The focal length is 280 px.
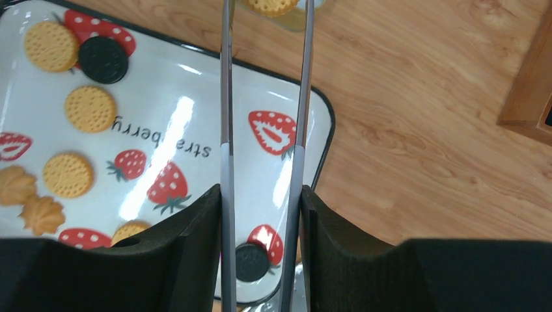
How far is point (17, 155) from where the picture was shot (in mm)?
293

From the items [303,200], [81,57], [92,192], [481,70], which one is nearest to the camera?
[303,200]

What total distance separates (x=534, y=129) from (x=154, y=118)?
1.353 feet

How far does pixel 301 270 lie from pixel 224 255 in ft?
0.777

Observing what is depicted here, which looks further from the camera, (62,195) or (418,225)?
(418,225)

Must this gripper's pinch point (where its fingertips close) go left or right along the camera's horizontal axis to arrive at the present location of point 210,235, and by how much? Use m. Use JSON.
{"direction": "left", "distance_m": 0.019}

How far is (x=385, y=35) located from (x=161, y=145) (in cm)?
27.9

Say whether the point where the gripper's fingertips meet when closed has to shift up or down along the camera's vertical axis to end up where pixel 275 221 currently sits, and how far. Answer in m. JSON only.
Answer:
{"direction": "down", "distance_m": 0.059}

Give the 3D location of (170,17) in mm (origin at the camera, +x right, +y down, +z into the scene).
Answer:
(-108, -144, 291)

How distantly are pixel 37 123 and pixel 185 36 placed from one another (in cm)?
18.0

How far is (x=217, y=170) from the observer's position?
31.4 centimetres

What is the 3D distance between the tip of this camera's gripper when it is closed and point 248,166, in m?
0.169

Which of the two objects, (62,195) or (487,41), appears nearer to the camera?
(62,195)

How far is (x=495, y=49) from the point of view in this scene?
0.327 meters

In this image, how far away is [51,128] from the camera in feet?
0.959

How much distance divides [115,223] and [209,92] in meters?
0.181

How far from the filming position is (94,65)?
278mm

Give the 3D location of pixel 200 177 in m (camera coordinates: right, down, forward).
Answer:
(-0.081, 0.026, 0.314)

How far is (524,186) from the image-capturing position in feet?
1.166

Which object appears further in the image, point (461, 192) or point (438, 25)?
point (461, 192)

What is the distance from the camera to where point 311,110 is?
12.12 inches

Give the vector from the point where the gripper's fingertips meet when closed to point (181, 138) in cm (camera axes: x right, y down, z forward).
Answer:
(-9.5, -3.7, 15.7)

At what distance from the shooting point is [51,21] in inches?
10.79

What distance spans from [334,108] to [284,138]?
0.223ft

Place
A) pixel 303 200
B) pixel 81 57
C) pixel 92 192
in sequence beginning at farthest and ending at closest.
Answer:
pixel 92 192 > pixel 81 57 > pixel 303 200

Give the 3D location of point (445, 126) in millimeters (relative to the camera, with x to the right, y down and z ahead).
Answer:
(208, -34, 335)

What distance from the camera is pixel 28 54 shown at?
0.893ft
